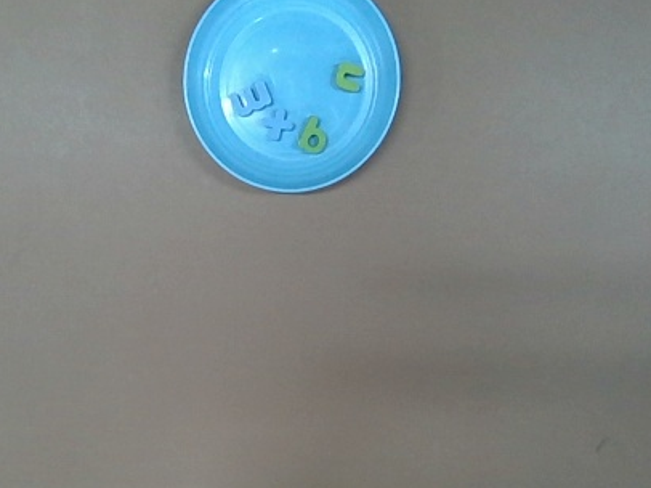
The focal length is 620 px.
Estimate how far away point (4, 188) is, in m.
0.621
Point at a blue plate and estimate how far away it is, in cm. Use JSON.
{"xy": [222, 37], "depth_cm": 57.8}
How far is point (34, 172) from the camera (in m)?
0.617
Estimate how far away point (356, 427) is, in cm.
65.9
